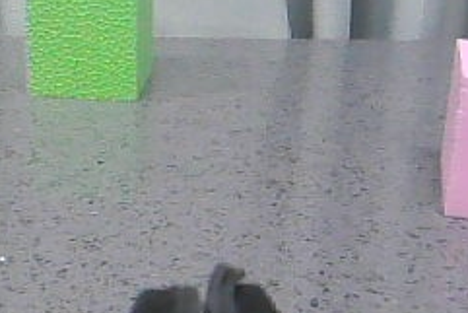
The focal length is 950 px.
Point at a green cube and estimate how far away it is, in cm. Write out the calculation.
Position in the image: (92, 24)
Opposite edges: (30, 34), (152, 34)
Size in pixels = 152 - 30 = 122 px
Real size ≈ 6.7 cm
Distance from the camera = focal length · real size / size in pixels = 950 · 6.7 / 122 = 52.2 cm
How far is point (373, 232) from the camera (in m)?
0.37
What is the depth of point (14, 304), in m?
0.31
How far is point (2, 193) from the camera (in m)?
0.40
